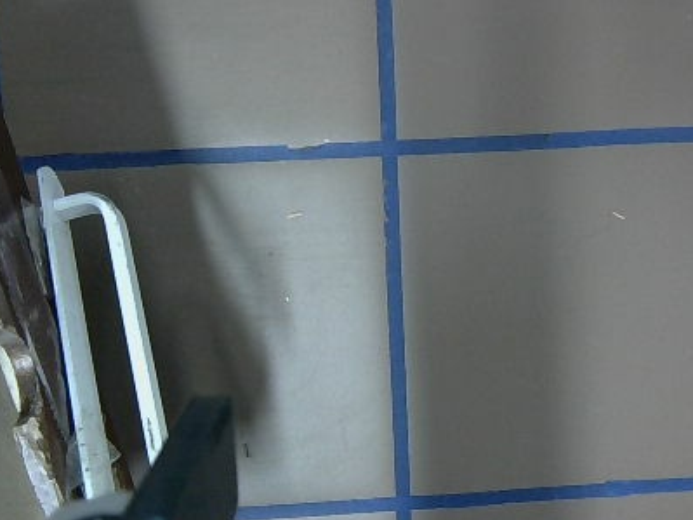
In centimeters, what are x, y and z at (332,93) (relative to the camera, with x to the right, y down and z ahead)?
(-0.8, -10.2, 49.3)

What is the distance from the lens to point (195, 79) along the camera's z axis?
49.4 cm

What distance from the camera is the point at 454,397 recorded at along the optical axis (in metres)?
0.528

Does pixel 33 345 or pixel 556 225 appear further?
pixel 556 225

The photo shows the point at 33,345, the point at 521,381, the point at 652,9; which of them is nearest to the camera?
the point at 33,345

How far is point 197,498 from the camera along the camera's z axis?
123 millimetres

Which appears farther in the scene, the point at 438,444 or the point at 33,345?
the point at 438,444

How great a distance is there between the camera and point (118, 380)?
53.0 cm

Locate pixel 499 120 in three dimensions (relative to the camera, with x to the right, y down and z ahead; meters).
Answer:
(0.094, -0.086, 0.493)

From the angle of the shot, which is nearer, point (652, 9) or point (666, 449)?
point (652, 9)

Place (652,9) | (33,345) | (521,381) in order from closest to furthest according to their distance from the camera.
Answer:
1. (33,345)
2. (652,9)
3. (521,381)

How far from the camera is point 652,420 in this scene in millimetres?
528

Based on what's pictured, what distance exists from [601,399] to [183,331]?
0.896ft

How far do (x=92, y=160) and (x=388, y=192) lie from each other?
0.180 m

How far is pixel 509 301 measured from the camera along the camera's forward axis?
51.5 cm

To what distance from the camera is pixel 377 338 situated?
522 mm

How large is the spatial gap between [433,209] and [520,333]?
0.322ft

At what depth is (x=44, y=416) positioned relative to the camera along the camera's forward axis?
364 mm

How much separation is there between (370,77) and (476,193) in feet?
0.319

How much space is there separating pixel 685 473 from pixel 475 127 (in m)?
0.272

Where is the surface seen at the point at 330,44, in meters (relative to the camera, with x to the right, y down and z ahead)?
(-0.009, -0.130, 0.487)

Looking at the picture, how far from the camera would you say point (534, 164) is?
0.497 metres

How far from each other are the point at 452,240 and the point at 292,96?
0.133 m
